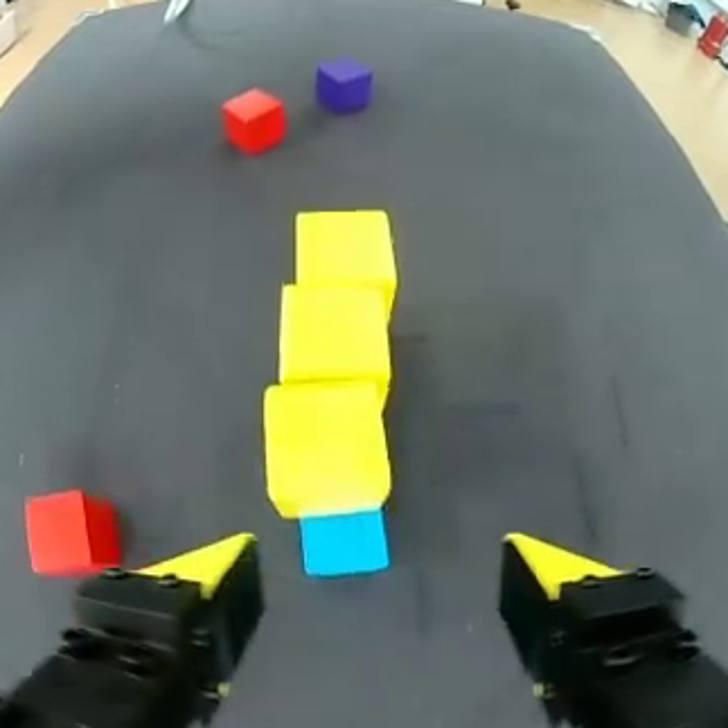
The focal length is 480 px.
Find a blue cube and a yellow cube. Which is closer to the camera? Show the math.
Blue cube: at (341, 544), depth ≈ 15.7 cm
Yellow cube: at (325, 442), depth ≈ 11.7 cm
Comparison: 11.7 < 15.7
Answer: yellow cube
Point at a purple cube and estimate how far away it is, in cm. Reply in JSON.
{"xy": [345, 82], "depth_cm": 28.8}
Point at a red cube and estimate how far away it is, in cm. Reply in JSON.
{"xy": [255, 118], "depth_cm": 26.0}
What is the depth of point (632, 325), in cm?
25.1
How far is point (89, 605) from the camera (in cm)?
6.3
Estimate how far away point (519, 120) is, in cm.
33.0
